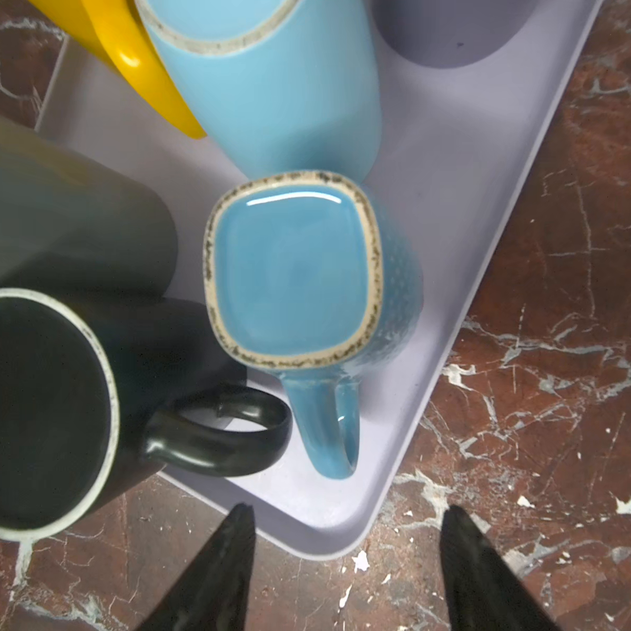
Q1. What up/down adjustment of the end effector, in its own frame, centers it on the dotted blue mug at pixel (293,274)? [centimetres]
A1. 6cm up

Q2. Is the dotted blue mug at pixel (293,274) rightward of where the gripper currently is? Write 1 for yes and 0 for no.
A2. 0

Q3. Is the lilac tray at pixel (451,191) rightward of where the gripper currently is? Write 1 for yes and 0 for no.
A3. 1

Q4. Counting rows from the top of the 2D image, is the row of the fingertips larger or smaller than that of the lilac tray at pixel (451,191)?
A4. Larger

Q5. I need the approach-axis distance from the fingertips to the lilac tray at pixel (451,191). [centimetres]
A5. Around 14cm

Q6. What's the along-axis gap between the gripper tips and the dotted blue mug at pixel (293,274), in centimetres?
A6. Around 3cm

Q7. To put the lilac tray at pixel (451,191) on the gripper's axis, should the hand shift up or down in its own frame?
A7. Up

